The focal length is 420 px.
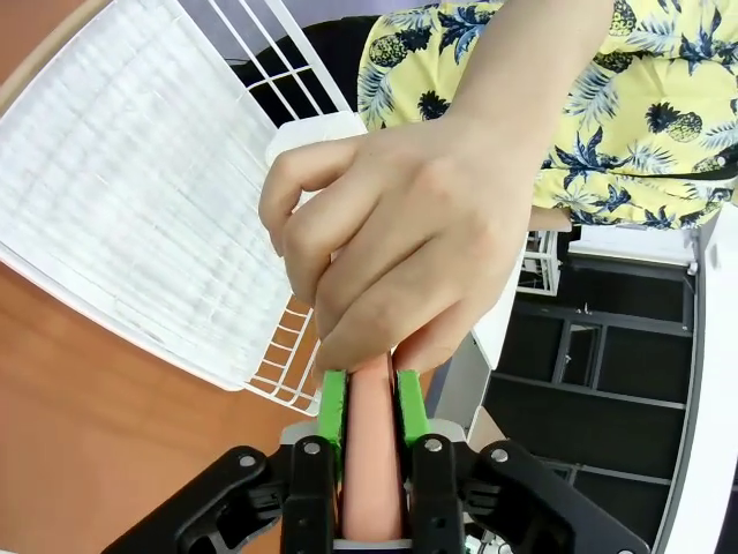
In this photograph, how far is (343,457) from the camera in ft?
0.38

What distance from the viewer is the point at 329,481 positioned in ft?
0.31

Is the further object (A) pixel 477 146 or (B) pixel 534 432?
(B) pixel 534 432

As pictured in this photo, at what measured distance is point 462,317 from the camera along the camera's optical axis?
6.72 inches

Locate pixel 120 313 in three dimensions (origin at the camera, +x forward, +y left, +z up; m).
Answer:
(0.367, 0.247, -0.030)

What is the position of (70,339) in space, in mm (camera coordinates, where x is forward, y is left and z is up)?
(320, 279, -53)

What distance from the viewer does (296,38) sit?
0.36 m

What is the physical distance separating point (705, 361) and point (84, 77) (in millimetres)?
5244

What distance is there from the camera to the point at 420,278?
0.508ft

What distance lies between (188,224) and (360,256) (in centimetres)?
33.1

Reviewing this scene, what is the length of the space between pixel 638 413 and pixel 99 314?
16.299 feet

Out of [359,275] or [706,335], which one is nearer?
[359,275]

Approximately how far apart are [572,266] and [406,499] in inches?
220.98

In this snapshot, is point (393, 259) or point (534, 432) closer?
point (393, 259)

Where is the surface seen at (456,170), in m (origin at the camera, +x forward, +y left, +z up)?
(0.159, -0.035, 0.045)

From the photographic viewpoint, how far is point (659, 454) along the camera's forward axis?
3.49 metres

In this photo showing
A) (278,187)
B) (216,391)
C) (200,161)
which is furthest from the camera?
(216,391)

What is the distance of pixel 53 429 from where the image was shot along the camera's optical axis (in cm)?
30.2

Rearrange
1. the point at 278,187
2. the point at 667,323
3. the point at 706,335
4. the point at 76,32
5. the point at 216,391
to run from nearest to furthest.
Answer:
the point at 278,187 → the point at 76,32 → the point at 216,391 → the point at 706,335 → the point at 667,323

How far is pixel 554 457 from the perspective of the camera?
13.290 ft

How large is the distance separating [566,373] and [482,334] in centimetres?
384.1

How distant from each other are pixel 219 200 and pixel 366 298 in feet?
1.19

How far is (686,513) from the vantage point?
2.90 meters
